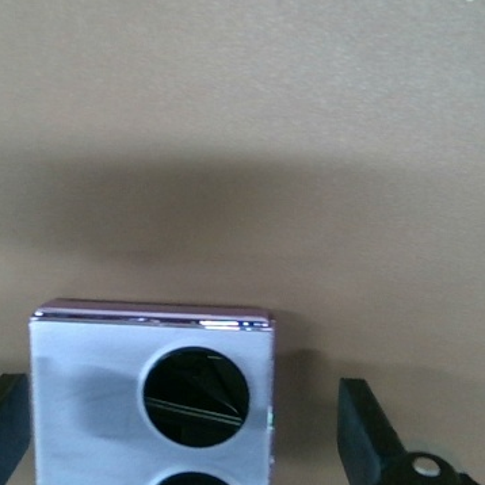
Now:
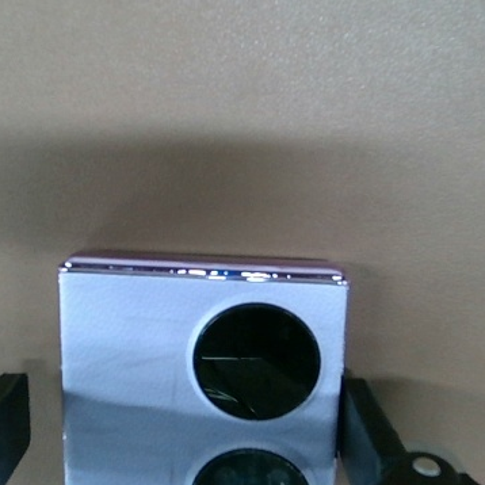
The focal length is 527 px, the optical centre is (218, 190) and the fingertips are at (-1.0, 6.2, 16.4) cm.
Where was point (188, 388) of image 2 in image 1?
[139, 419]
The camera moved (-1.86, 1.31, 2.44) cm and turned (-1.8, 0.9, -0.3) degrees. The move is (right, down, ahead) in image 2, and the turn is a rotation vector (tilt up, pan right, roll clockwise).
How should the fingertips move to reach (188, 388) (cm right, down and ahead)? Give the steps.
In image 1: (139, 419)
Lens distortion: small
With the camera's turn undone = (139, 419) rotated by (1.8, -0.9, 0.3) degrees = (130, 400)
Parallax in x = 130 - 188 = -58 px
Pixels from centre = 130 - 218 = -88 px
Depth = (focal length * move right - pixels from centre * move ahead) / parallax = (527 * (-1.86) - (-88) * 2.44) / (-58) = (-980.22 - (-214.72)) / (-58) = -765.5 / (-58) = 13.2 cm
Right of the camera = (x - centre x) * depth / focal length = (188 - 218) * 13.2 / 527 = -0.8 cm
Down from the camera = (y - centre y) * depth / focal length = (388 - 190) * 13.2 / 527 = 5.0 cm
From the fingertips = (right, down, depth) - fingertips = (-0.8, 5.0, 13.2) - (-1.0, 6.2, 16.4) = (0.2, -1.2, -3.2) cm
Between the fingers? maybe
